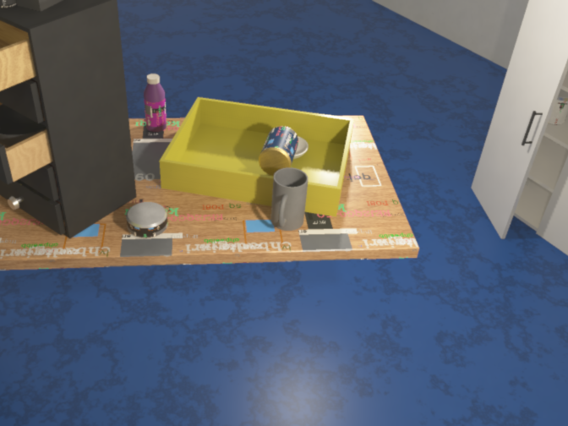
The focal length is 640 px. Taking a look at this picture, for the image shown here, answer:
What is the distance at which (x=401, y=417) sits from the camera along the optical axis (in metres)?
1.918

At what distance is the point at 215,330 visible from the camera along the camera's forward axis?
212.7cm

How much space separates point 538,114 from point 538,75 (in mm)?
140

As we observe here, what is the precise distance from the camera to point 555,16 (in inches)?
85.69

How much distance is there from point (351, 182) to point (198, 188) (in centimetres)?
35.9

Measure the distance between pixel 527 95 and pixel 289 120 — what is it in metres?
1.162

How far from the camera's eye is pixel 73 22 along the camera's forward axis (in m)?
1.075

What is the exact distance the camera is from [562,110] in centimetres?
247.5

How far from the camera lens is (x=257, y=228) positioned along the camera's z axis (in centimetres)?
135.4

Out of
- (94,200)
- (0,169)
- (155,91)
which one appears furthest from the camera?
(155,91)

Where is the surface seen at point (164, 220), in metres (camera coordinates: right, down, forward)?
(-0.246, 0.015, 1.306)

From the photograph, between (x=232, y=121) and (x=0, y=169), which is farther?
(x=232, y=121)

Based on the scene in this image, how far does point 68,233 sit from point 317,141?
2.190 ft

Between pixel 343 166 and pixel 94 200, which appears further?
pixel 343 166

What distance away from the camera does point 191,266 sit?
2.355 metres

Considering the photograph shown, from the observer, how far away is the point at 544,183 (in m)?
2.551

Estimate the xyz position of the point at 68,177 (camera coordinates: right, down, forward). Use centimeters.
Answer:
(-41.6, -6.8, 121.6)
